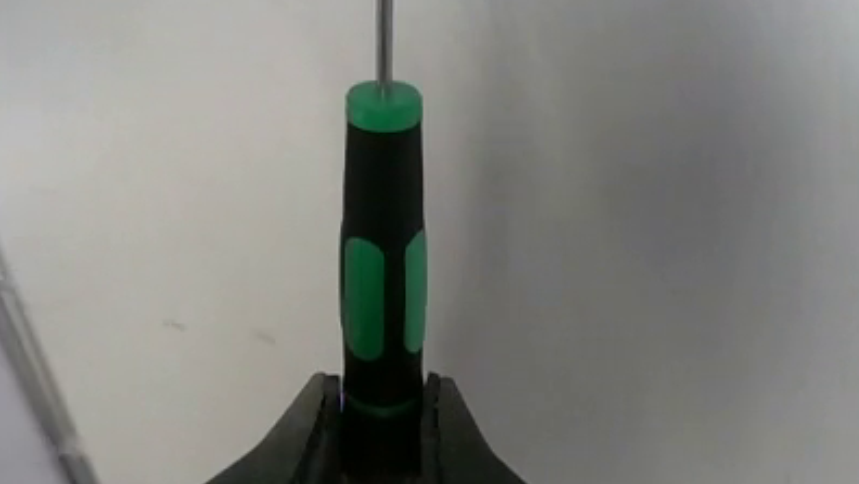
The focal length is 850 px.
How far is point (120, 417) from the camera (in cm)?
29.4
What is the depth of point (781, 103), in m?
0.18
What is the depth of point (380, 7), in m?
0.20
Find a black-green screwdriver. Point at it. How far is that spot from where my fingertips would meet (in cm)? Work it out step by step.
Where the fingertips would meet: at (387, 396), depth ~ 14.9 cm
Black-green screwdriver: at (382, 207), depth ~ 11.0 cm
Forward = object depth - fingertip depth = 11.0 - 14.9 = -3.9 cm
Right of the fingertips ~ 0.1 cm
Down from the fingertips ~ -2.9 cm
Straight-line distance = sqrt(forward**2 + right**2 + down**2) = sqrt((-3.9)**2 + 0.1**2 + (-2.9)**2) = 4.9 cm
